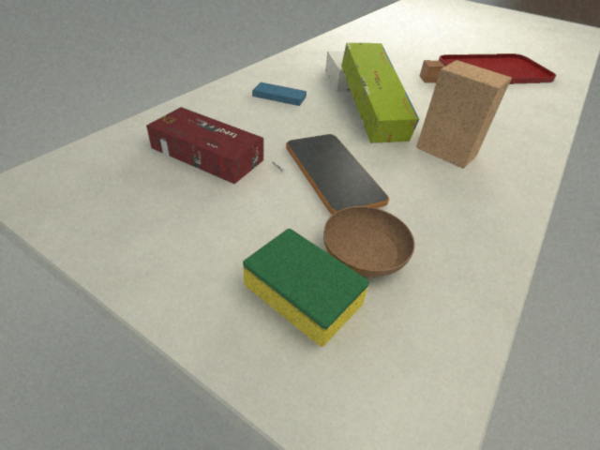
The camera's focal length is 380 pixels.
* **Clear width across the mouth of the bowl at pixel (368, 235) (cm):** 8cm
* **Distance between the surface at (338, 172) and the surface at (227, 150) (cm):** 13cm
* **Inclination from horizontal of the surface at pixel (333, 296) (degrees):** 0 degrees
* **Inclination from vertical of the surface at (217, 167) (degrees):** 0 degrees
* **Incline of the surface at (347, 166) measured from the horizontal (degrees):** 0 degrees
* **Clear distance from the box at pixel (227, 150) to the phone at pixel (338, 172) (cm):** 4cm
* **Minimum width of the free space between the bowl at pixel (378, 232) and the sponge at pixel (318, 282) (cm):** 1cm
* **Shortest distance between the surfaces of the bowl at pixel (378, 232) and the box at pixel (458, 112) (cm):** 17cm
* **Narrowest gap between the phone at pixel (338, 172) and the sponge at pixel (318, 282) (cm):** 7cm
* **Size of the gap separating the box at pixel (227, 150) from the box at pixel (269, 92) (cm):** 14cm
